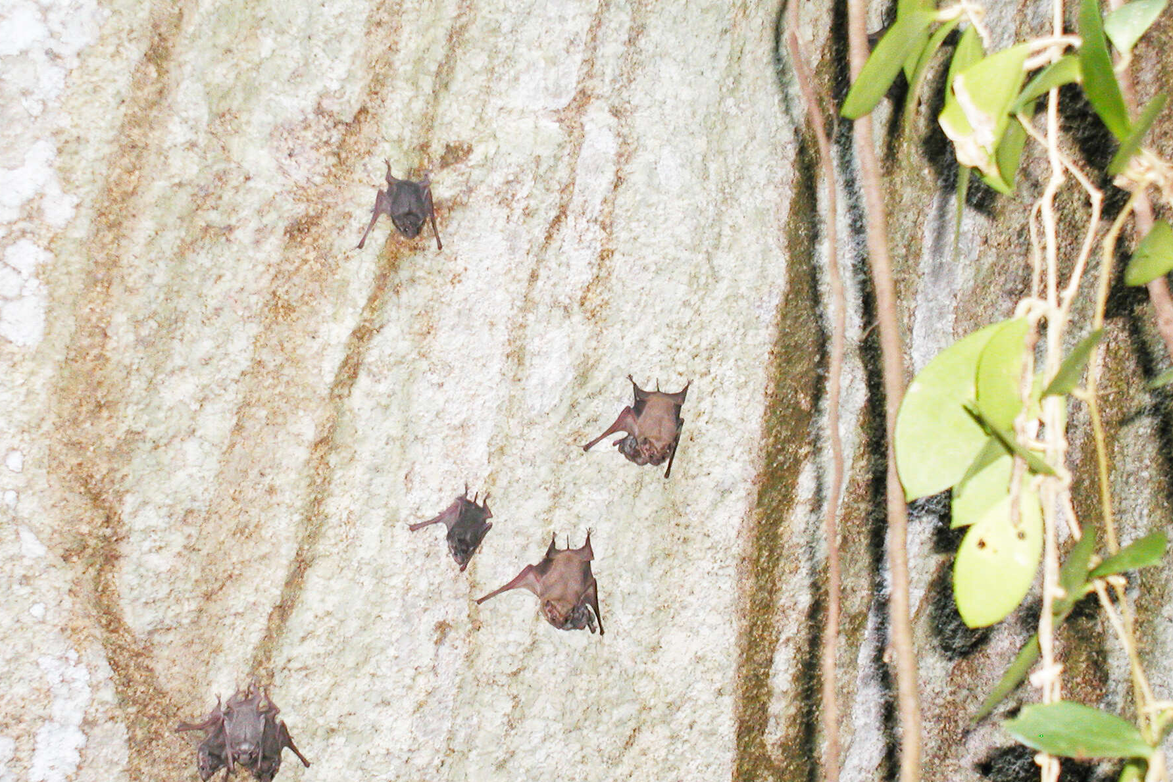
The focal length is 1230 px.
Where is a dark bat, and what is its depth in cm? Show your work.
Pixel: (244, 737)
Endpoints: (176, 732), (289, 736)
Span in the image = √((289 − 176)² + (736 − 732)²) = 113 px
Real span ≈ 6.1 cm
Depth = focal length × real span ÷ span in the image = 1230 × 6.1 ÷ 113 = 66.4 cm
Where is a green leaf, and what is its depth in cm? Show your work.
Pixel: (1060, 611)
Endpoints: (978, 721), (1095, 527)
Span in the image = √((1095 − 978)² + (721 − 527)²) = 227 px
Real span ≈ 8.3 cm
Depth = focal length × real span ÷ span in the image = 1230 × 8.3 ÷ 227 = 45.0 cm
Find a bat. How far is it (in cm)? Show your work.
Pixel: (562, 587)
Endpoints: (528, 565), (605, 624)
Span in the image = √((605 − 528)² + (624 − 565)²) = 97 px
Real span ≈ 5.6 cm
Depth = focal length × real span ÷ span in the image = 1230 × 5.6 ÷ 97 = 71.0 cm
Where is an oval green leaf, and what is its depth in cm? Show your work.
Pixel: (941, 419)
Endpoints: (912, 500), (968, 334)
Span in the image = √((968 − 912)² + (500 − 334)²) = 175 px
Real span ≈ 6.4 cm
Depth = focal length × real span ÷ span in the image = 1230 × 6.4 ÷ 175 = 45.0 cm
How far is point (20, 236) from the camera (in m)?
0.62
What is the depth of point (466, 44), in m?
0.69
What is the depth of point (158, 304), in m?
0.66
